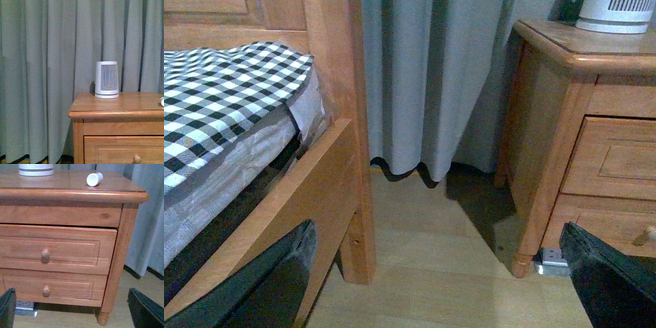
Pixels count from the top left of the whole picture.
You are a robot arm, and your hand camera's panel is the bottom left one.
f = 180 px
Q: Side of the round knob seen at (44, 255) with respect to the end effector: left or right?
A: Left.
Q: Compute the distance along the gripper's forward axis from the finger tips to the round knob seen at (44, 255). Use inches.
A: 14.7in.
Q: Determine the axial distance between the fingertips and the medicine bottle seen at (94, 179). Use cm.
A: 39.6cm.
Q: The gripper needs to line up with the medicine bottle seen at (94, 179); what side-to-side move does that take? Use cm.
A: 8.5cm right.
